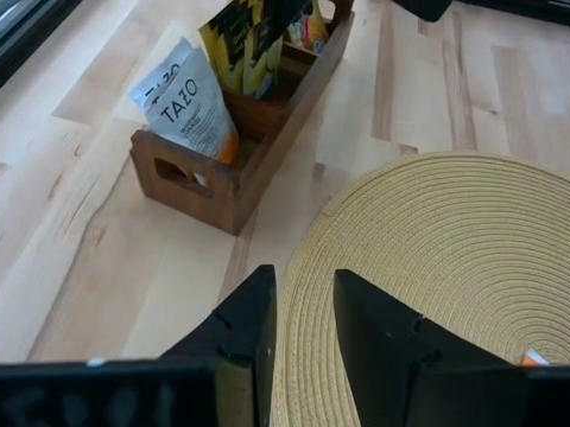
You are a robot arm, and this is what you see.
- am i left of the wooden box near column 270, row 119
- No.
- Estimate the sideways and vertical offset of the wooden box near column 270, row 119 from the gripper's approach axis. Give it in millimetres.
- 15 millimetres left / 27 millimetres up.
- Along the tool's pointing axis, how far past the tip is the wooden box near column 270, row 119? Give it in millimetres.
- 194 millimetres forward.
